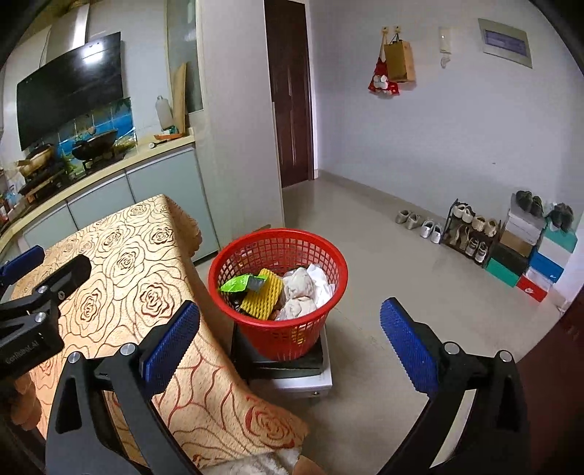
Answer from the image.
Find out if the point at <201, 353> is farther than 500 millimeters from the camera no
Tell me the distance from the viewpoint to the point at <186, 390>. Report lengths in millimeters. 172 millimeters, roughly.
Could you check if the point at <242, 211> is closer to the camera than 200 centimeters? yes
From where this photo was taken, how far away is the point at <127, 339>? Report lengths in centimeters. Looks like 21.5 centimeters.
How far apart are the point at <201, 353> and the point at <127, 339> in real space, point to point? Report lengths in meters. My estimate is 0.114 meters.
